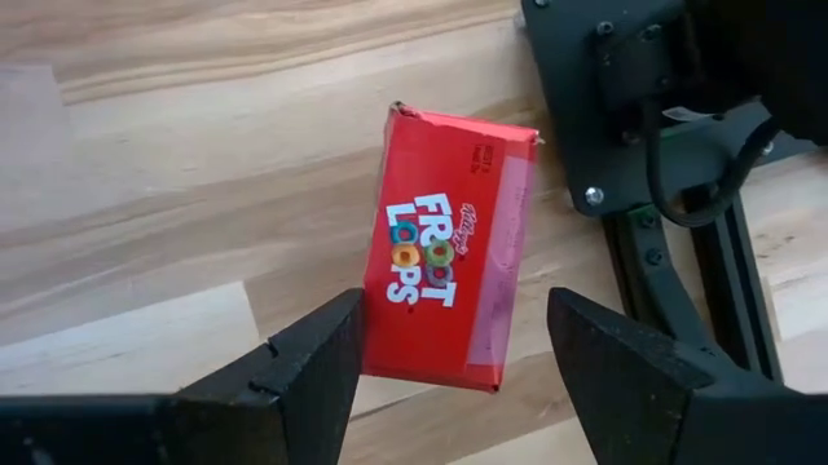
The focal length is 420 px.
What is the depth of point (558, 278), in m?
0.246
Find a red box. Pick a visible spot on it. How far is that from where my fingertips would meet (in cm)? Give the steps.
Where the fingertips would meet: at (463, 304), depth ≈ 10.9 cm
Red box: at (446, 244), depth ≈ 10.7 cm
Ahead = object depth − fingertip depth = 10.7 − 10.9 = -0.2 cm
Right of the fingertips ≈ -0.4 cm
Down from the fingertips ≈ -1.5 cm
Straight-line distance = √(ahead² + right² + down²) = √((-0.2)² + (-0.4)² + (-1.5)²) = 1.6 cm
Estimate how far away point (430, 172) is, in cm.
10.8
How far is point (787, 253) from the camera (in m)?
0.266
